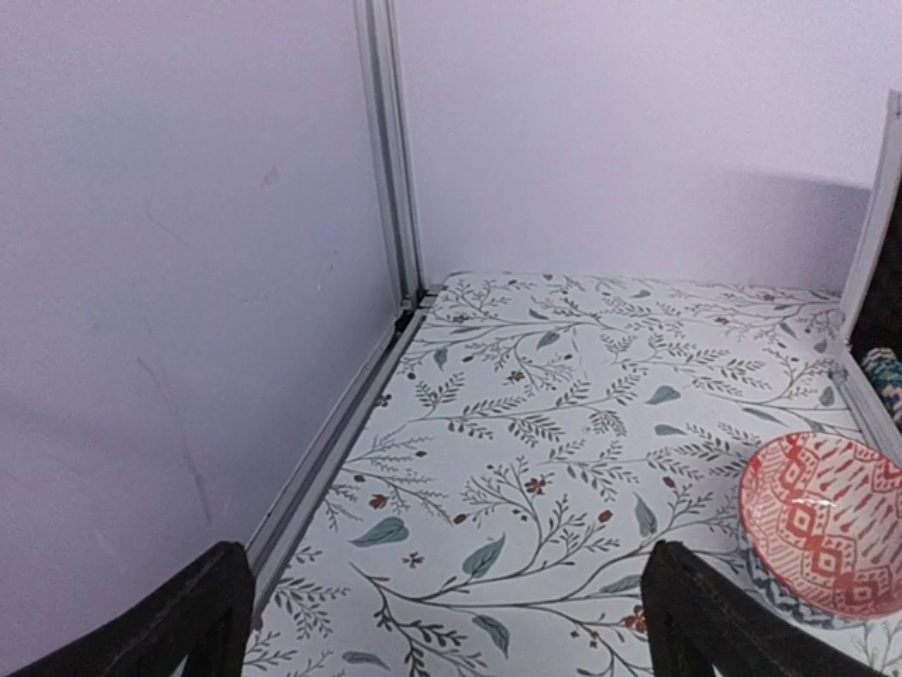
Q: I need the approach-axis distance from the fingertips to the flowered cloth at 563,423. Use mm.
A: Around 205 mm forward.
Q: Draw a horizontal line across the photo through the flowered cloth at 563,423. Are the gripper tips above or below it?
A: In the photo, the gripper tips are below the flowered cloth at 563,423.
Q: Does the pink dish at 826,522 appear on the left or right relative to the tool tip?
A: Easy: right.
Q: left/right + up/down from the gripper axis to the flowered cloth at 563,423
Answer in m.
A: You'd move 0.080 m right and 0.111 m down.
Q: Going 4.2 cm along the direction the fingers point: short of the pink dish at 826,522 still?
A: Yes.
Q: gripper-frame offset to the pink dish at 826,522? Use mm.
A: You'd move 215 mm right, 96 mm down and 72 mm forward.
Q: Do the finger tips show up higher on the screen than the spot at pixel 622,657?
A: Yes.
